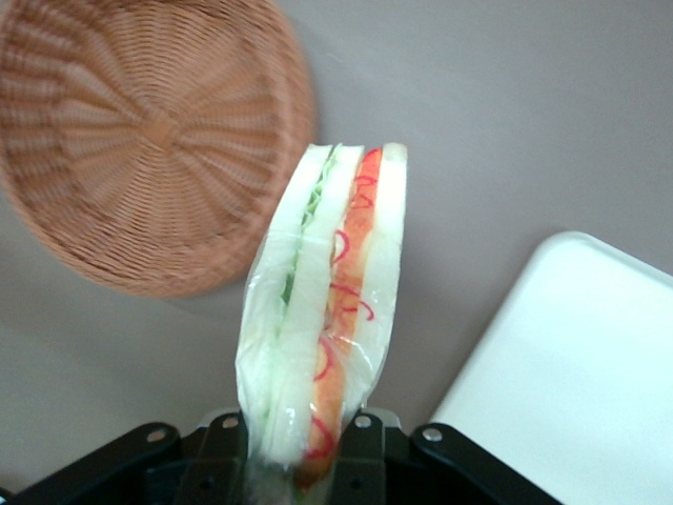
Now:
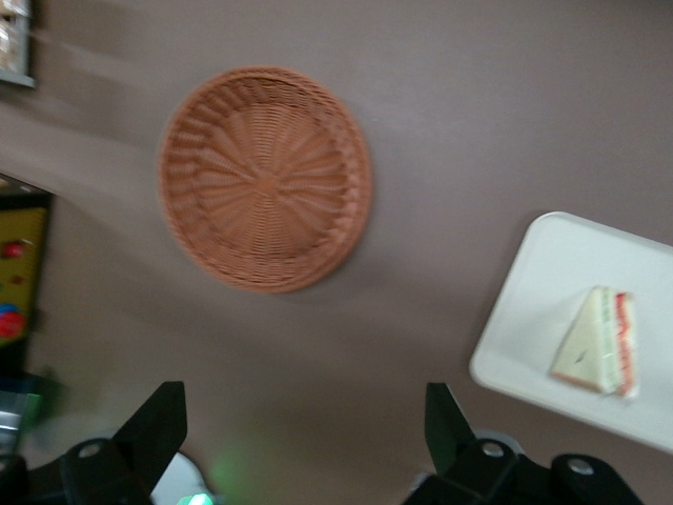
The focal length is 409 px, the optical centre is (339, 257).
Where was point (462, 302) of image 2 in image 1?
[425, 344]
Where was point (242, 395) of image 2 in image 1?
[105, 428]
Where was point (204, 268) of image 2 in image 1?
[46, 245]
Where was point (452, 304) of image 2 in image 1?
[412, 345]
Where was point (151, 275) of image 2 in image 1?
out of view
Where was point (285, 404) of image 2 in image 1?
hidden
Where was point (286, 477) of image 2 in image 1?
out of view
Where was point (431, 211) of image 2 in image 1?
hidden
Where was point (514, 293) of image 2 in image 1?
[502, 341]
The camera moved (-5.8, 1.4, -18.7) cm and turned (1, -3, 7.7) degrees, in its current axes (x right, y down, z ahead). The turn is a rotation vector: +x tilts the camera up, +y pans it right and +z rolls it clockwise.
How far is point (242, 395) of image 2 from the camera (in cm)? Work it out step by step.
Match in image 1: (105, 428)
Lens distortion: small
With the camera's turn undone = (105, 428) rotated by (-1, 3, -7.7) degrees = (156, 460)
Parallax in x = 156 - 242 = -86 px
Pixels from centre = 156 - 339 = -183 px
Depth = (focal length × move right - pixels from centre × move ahead) / parallax = (409 × (-5.8) - (-183) × (-18.7)) / (-86) = (-2372.2 - 3422.1) / (-86) = -5794.3 / (-86) = 67.4 cm
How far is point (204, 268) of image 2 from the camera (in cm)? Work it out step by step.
Match in image 1: (46, 245)
Lens distortion: small
With the camera's turn undone = (46, 245) rotated by (-1, 3, -7.7) degrees = (79, 289)
Parallax in x = 79 - 204 = -125 px
Pixels from centre = 79 - 339 = -260 px
Depth = (focal length × move right - pixels from centre × move ahead) / parallax = (409 × (-5.8) - (-260) × (-18.7)) / (-125) = (-2372.2 - 4862) / (-125) = -7234.2 / (-125) = 57.9 cm
